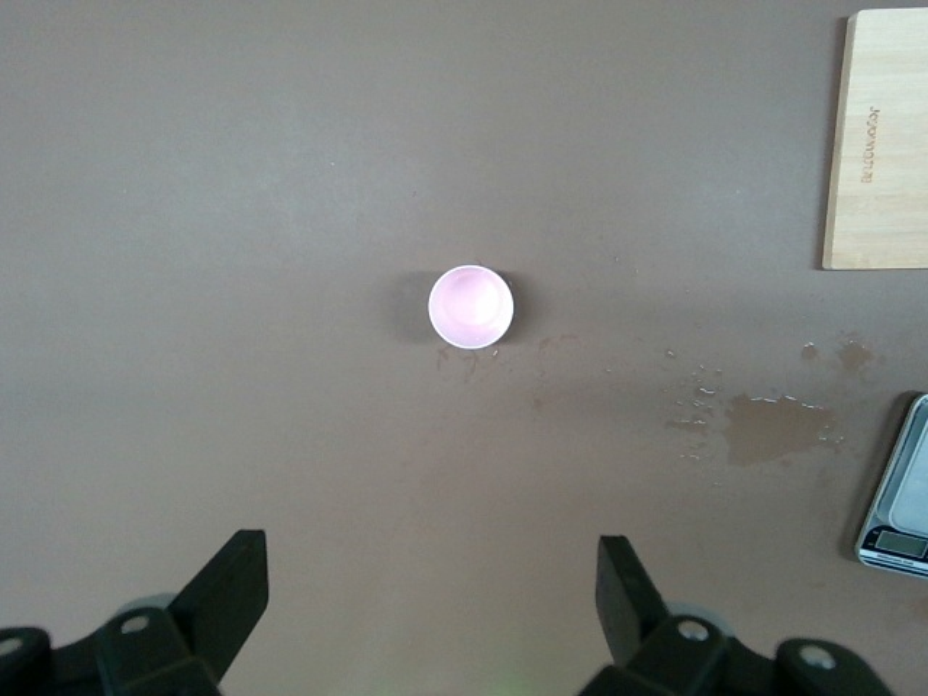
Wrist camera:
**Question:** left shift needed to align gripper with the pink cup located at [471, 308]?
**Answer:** no

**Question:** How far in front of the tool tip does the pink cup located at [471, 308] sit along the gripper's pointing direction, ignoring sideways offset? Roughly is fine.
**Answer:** Estimated 42cm.

